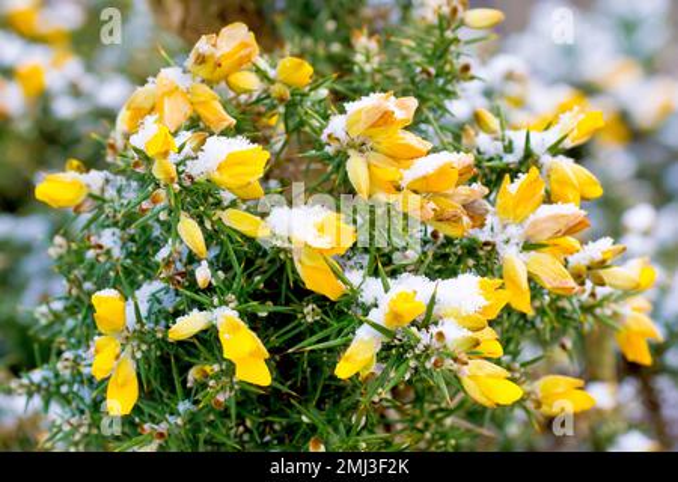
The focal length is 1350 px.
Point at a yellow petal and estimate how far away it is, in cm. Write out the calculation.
Position in the image: (381, 115)
Endpoints: (347, 125), (416, 103)
Span in pixels = sqrt((416 - 347)^2 + (125 - 103)^2) = 72 px
Actual span: about 1.7 cm
Depth = focal length * actual span / span in pixels = 1350 * 1.7 / 72 = 31.9 cm
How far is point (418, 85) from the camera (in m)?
0.395
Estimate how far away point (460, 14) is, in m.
0.392
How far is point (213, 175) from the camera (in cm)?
31.4
